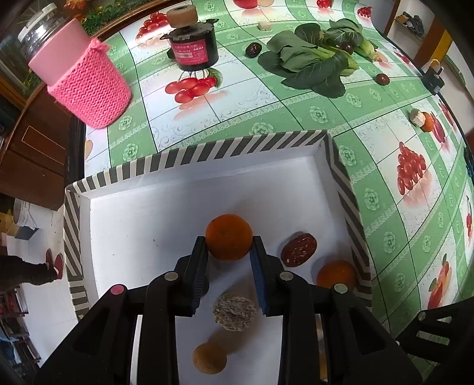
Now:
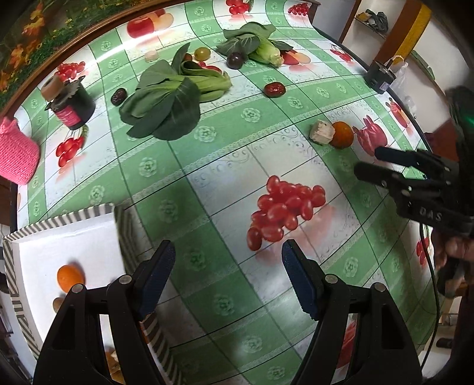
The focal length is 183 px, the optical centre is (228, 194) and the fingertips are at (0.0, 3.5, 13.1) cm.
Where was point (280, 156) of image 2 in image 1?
[400, 129]
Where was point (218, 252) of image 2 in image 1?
[385, 194]
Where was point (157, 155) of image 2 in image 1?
[323, 106]
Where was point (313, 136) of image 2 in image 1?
[413, 119]
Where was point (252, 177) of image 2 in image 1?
[391, 140]
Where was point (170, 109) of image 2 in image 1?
[331, 71]
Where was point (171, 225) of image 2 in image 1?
[352, 168]
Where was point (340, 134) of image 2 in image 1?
[427, 121]
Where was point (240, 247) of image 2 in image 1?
[395, 191]
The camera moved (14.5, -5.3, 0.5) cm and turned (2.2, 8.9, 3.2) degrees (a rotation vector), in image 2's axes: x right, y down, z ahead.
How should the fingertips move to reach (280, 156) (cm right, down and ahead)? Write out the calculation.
In image 1: (400, 129)
Lens distortion: too large to triangulate
Depth: about 18.1 cm
Right of the camera: about 5.5 cm
Down from the camera: about -3.9 cm
Offset = (right, down, depth) - fingertips = (5.5, -3.9, 18.1) - (0.0, 3.5, 13.1) = (5.5, -7.4, 5.0) cm
Would closing now pinch that exact spot? no
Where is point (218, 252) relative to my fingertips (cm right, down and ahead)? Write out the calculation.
In image 1: (385, 194)
Lens distortion: too large to triangulate
Depth: about 15.2 cm
Right of the camera: about -0.8 cm
Down from the camera: about 5.0 cm
Offset = (right, down, depth) - fingertips = (-0.8, 5.0, 15.2) - (0.0, 3.5, 13.1) = (-0.8, 1.5, 2.1) cm
Would closing now pinch that exact spot? no
